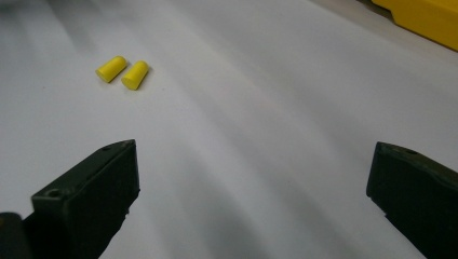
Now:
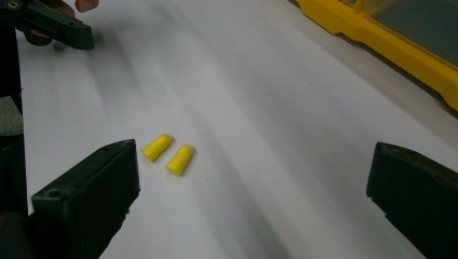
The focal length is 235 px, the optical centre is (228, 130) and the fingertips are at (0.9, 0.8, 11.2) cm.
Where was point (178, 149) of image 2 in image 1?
[133, 65]
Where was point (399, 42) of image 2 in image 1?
out of view
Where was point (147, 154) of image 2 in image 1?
[103, 73]
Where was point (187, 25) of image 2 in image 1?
out of view
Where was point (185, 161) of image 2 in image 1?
[140, 74]
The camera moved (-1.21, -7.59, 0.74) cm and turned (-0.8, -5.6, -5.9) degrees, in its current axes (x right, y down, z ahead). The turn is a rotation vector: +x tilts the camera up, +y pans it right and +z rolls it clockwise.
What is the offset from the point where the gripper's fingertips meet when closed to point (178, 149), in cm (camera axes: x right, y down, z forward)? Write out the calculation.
In image 1: (133, 65)
Lens distortion: small
Corrected for the turn = (133, 65) rotated by (0.8, 5.6, 5.9) degrees = (165, 56)
Shift in y = 56 - 149 = -93 px
Pixels from centre = 56 - 130 = -74 px
Depth = (focal length * move down - pixels from centre * move ahead) / shift = (235 * (-7.59) - (-74) * 0.74) / (-93) = (-1783.65 - (-54.76)) / (-93) = -1728.89 / (-93) = 18.6 cm
Right of the camera = (x - centre x) * depth / focal length = (178 - 228) * 18.6 / 235 = -4.0 cm
Down from the camera = (y - centre y) * depth / focal length = (149 - 130) * 18.6 / 235 = 1.5 cm
From the fingertips = (right, down, depth) - fingertips = (-4.0, 1.5, 18.6) - (0.9, 0.8, 11.2) = (-4.9, 0.7, 7.4) cm
Between the fingers? no
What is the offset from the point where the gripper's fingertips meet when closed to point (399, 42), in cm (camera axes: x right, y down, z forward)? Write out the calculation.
In image 1: out of view, so can't triangulate
Estimated depth: about 18.7 cm
Right of the camera: about 13.8 cm
Down from the camera: about -7.1 cm
From the fingertips = (right, down, depth) - fingertips = (13.8, -7.1, 18.7) - (0.9, 0.8, 11.2) = (12.9, -7.9, 7.5) cm
Between the fingers? no
